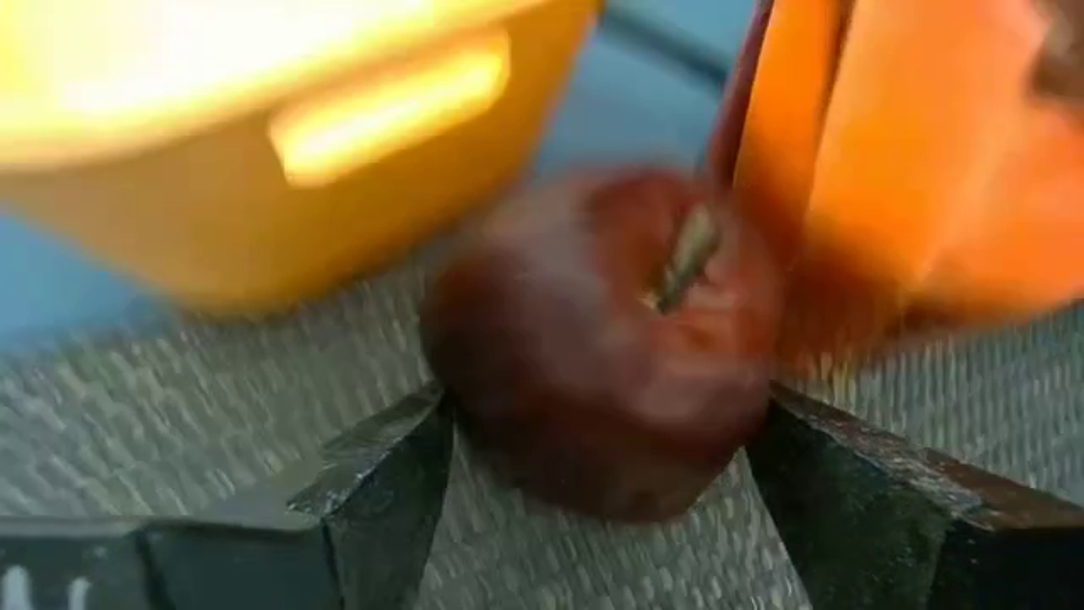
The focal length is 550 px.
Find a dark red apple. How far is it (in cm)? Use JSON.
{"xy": [607, 388], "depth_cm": 8.2}
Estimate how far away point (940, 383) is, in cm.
18.0
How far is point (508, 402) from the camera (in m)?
0.090
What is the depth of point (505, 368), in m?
0.088
